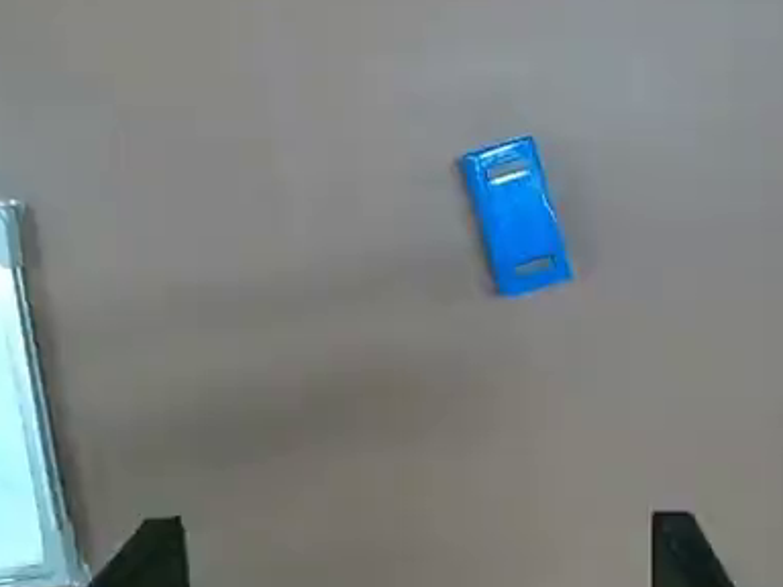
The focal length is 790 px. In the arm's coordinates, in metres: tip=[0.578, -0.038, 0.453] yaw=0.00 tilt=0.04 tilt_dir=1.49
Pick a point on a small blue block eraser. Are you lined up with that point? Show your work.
Small blue block eraser: pixel (504, 172)
Spot straight below the gripper: (458, 269)
Error right in the picture ≈ 0.034 m
Error up in the picture ≈ 0.073 m
Picture right, in the arm's axes = (cos(yaw), sin(yaw)) = (cos(0.00), sin(0.00)) = (1.000, 0.000)
Picture up, in the arm's axes = (-sin(yaw), cos(yaw)) = (0.000, 1.000)
Move = error right · picture right + error up · picture up = 0.034 · (1.000, 0.000) + 0.073 · (0.000, 1.000) = (0.034, 0.073) m
Target = tip + move = (0.578, -0.038) + (0.034, 0.073) = (0.612, 0.035) m
Length of the move = √(0.034² + 0.073²) = 0.081 m
Lined up (within 0.02 m)? 0.081 ≥ 0.02, so no
